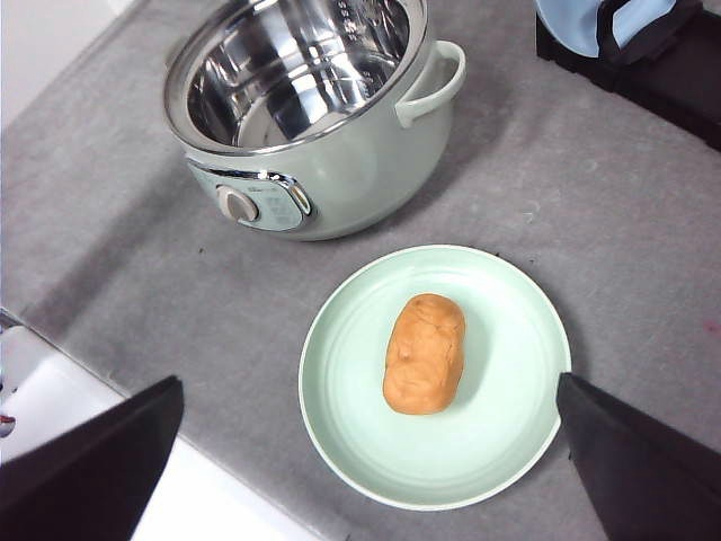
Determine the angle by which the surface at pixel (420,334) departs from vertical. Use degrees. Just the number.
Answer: 87
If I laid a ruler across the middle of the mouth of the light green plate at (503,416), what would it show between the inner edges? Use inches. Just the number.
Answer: 7.4
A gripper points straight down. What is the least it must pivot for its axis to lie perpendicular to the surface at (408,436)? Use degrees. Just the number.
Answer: 1
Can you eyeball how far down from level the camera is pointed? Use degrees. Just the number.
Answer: 55
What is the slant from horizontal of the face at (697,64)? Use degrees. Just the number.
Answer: 1
